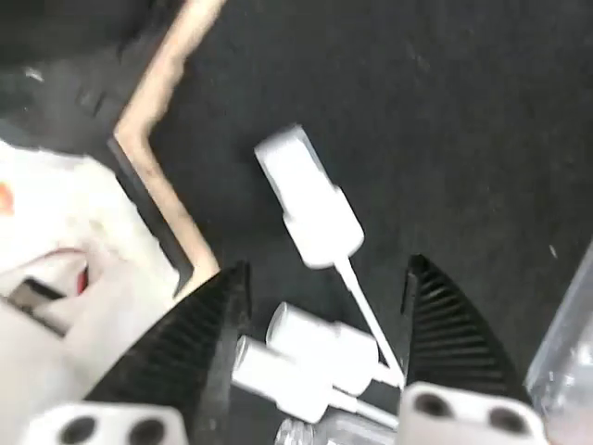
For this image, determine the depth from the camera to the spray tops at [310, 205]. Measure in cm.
14.1cm
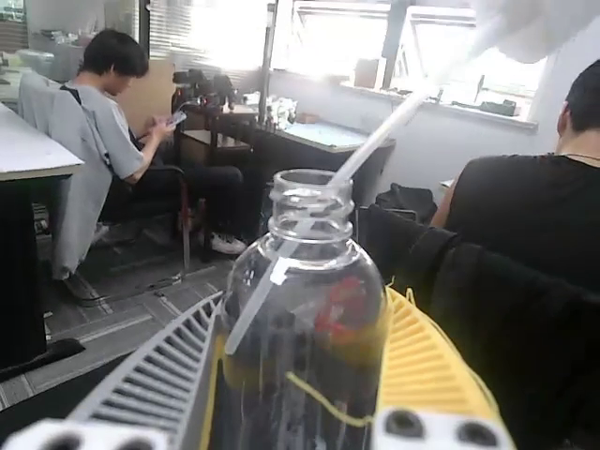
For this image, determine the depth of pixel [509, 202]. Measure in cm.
83.4cm
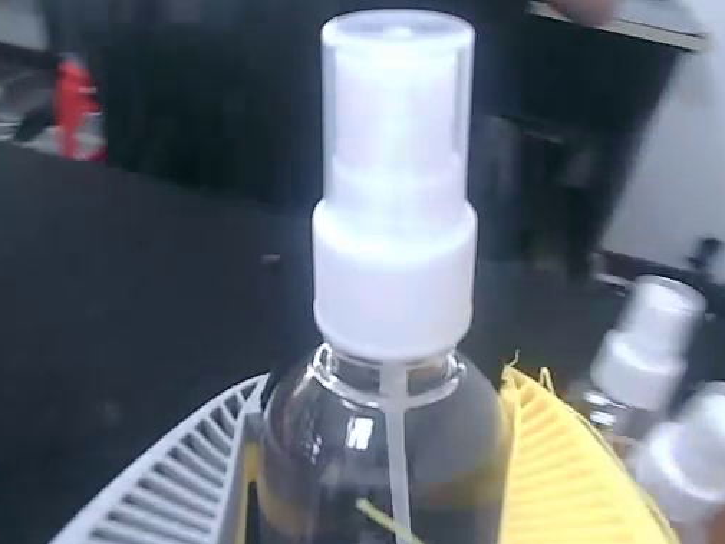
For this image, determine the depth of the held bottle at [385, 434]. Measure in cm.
9.4cm
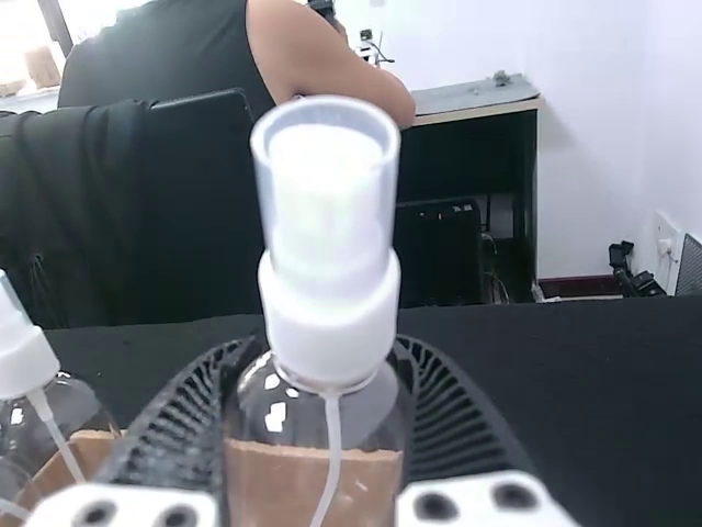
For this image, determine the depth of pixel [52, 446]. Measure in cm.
18.0cm
